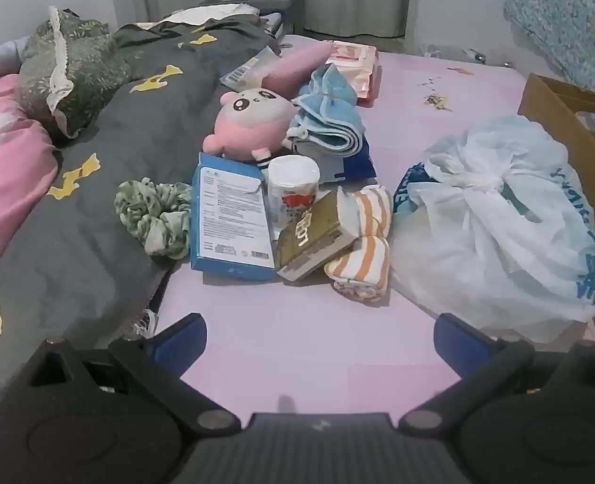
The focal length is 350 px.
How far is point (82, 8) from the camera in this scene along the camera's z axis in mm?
1866

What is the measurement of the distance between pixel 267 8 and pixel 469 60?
1.127 m

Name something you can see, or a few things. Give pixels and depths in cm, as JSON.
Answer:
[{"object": "pink bedsheet", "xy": [317, 337], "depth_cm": 26.8}, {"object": "folded light-blue towel", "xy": [331, 120], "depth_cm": 32.2}, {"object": "pink-and-red soft pack", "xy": [359, 63], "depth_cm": 50.0}, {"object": "white round-lidded tub", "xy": [293, 191], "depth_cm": 30.1}, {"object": "green patterned fabric scrunchie", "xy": [156, 215], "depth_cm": 30.1}, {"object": "olive-gold small box", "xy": [312, 238], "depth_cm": 27.3}]

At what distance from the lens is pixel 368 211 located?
30.0 cm

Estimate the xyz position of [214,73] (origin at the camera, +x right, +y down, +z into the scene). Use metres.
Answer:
(-0.127, -0.251, 0.477)

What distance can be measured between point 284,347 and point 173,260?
127 millimetres

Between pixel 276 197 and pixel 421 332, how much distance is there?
17.0 centimetres

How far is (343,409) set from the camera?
22.9cm

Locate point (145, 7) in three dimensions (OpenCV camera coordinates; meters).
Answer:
(-1.223, -1.807, 2.132)

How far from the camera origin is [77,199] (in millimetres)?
292

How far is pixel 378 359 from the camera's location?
0.254 m

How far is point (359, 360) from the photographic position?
9.99 inches

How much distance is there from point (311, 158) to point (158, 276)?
0.618ft

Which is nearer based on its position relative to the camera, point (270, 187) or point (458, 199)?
point (458, 199)

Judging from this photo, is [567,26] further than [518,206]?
Yes

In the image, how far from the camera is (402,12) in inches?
77.31

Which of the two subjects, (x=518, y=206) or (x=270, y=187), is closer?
(x=518, y=206)

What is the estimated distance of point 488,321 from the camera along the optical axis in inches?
9.42
